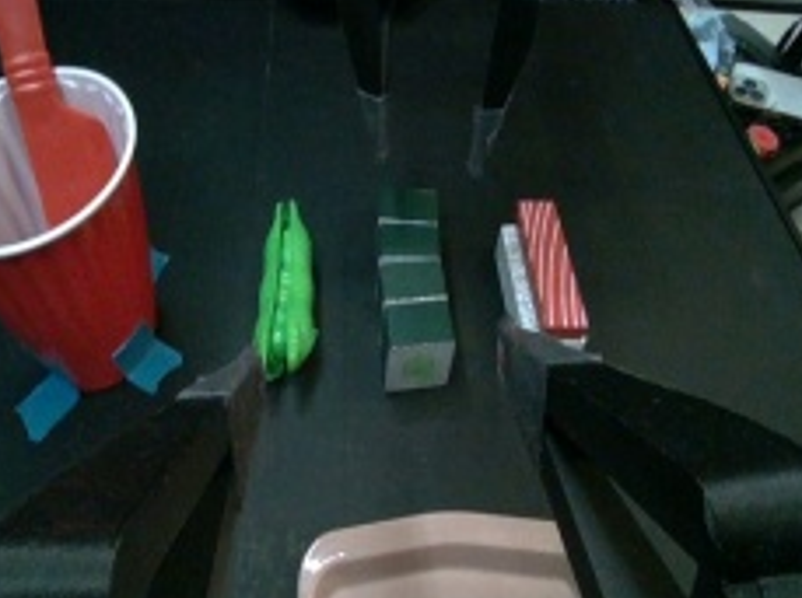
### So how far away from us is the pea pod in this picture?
Roughly 13.2 inches

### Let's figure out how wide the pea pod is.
Roughly 1.3 inches

